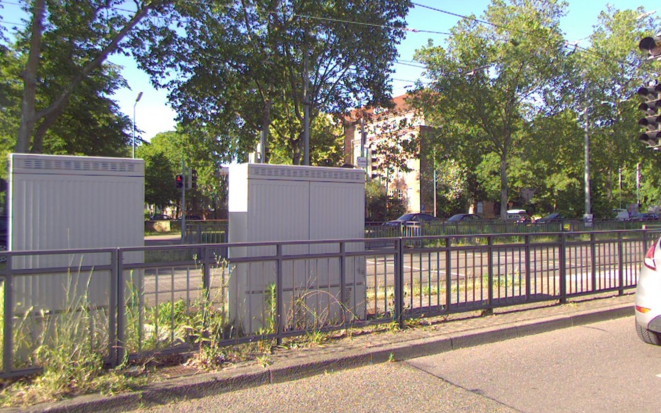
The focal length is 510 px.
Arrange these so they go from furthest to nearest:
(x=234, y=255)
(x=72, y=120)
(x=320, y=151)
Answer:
(x=320, y=151) > (x=72, y=120) > (x=234, y=255)

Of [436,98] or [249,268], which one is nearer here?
[249,268]

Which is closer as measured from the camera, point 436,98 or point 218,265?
point 218,265

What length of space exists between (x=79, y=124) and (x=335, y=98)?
22.9m

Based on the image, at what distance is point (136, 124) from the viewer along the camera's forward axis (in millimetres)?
38999

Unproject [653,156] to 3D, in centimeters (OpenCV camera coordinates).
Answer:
(3218, -483, 5071)

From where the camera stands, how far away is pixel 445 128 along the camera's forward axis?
36936mm

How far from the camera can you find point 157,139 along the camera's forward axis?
255ft

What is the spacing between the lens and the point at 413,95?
37.7 m

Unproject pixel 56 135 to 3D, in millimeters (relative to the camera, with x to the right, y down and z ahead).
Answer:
(-19367, -4789, 35410)

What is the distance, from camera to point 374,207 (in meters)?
49.3

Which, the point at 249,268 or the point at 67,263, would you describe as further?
the point at 249,268

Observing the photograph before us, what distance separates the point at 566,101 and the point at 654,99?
39.7 meters

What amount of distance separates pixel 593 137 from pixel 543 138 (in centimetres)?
378

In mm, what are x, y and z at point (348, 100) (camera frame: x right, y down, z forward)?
(1137, -6613, 32665)

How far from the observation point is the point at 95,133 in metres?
38.4

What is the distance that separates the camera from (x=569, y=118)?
147 ft

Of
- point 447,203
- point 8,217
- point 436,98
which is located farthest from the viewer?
point 447,203

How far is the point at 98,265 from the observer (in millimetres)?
3868

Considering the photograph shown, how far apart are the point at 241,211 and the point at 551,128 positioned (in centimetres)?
4308

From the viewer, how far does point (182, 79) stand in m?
21.8

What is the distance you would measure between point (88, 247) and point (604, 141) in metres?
44.6

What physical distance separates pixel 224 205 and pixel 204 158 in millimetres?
64362
